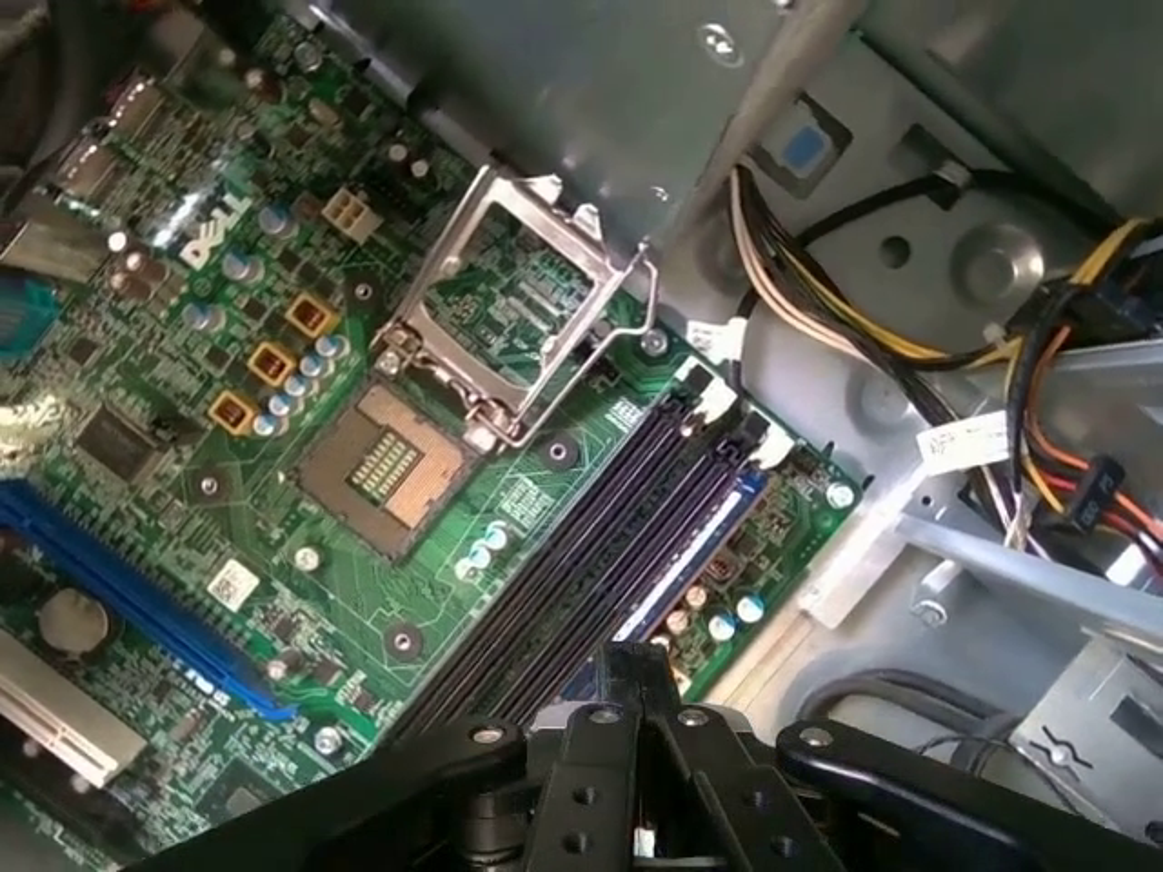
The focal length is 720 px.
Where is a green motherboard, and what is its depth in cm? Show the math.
Pixel: (139, 426)
Endpoints: (47, 661), (464, 162)
Size in pixels = sqrt((464 - 47)^2 + (661 - 162)^2) = 650 px
True size: about 19.8 cm
Distance = focal length * true size / size in pixels = 720 * 19.8 / 650 = 21.9 cm
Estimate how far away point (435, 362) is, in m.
0.208
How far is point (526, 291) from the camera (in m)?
0.214
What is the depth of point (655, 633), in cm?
20.7
